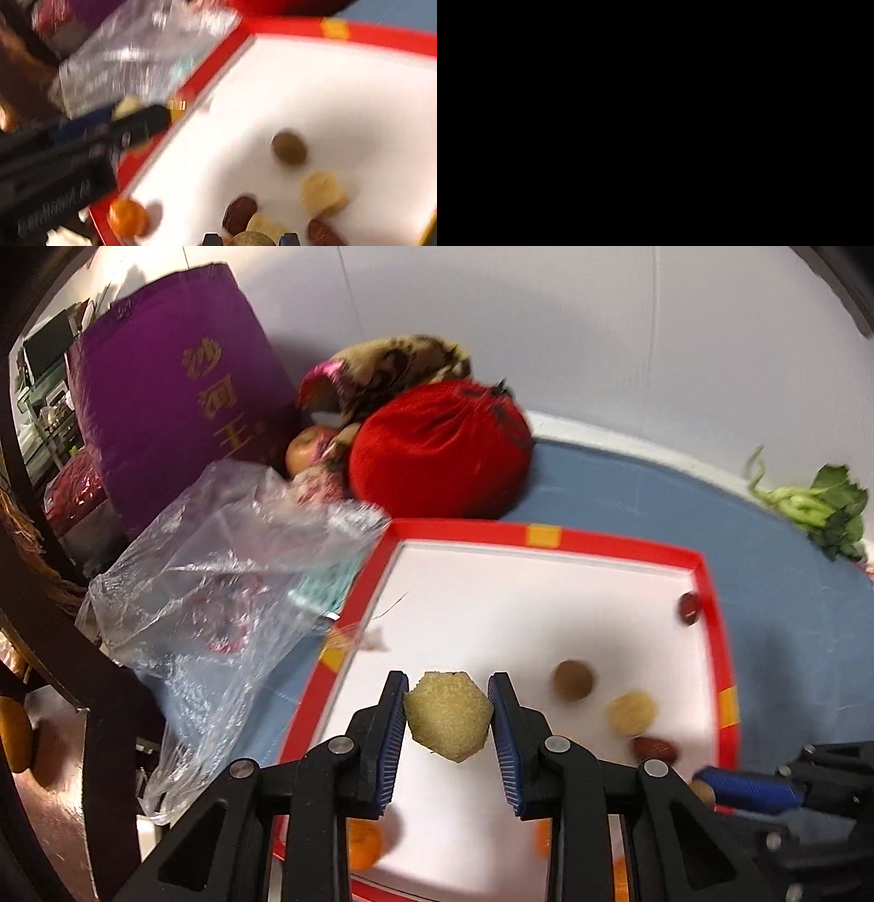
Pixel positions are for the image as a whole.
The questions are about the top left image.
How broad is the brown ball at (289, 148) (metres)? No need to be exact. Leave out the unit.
0.02
